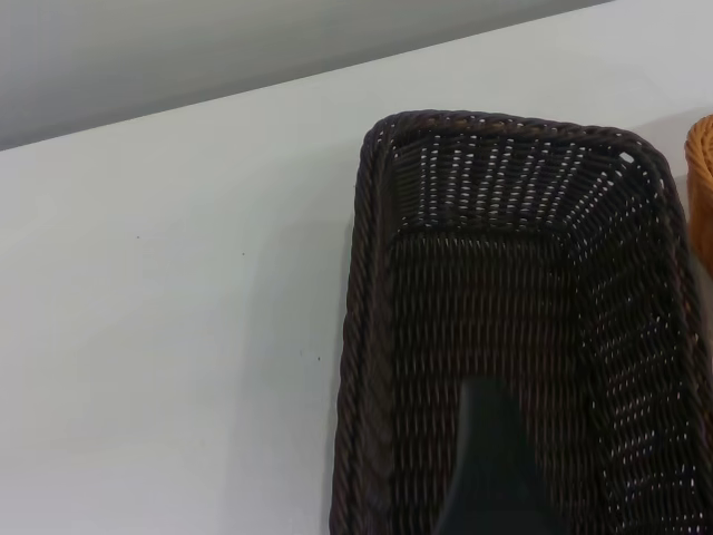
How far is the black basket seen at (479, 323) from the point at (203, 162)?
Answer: The actual distance between the black basket seen at (479, 323) and the point at (203, 162) is close to 26.3 centimetres.
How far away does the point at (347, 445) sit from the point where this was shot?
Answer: Measured from the camera, the point at (347, 445) is 34.8 centimetres away.
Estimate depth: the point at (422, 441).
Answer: In this image, the depth of the point at (422, 441) is roughly 44.3 centimetres.
